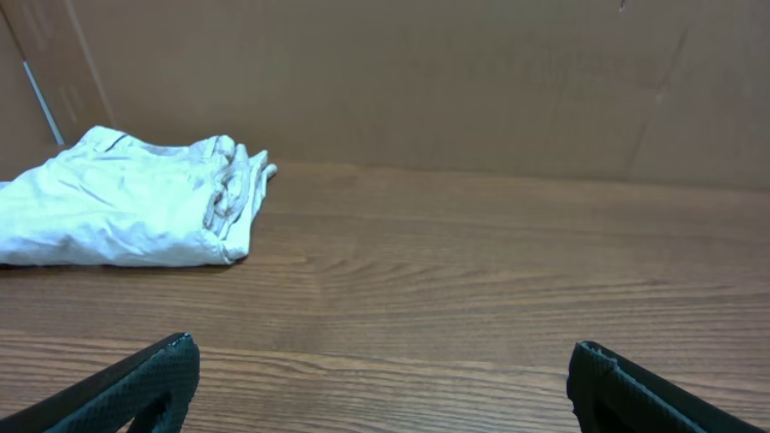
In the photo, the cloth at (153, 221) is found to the left of the gripper.
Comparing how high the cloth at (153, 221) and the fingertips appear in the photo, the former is higher.
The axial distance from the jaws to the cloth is 24 cm.
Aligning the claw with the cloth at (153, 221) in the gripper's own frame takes 21 cm left and 8 cm down.
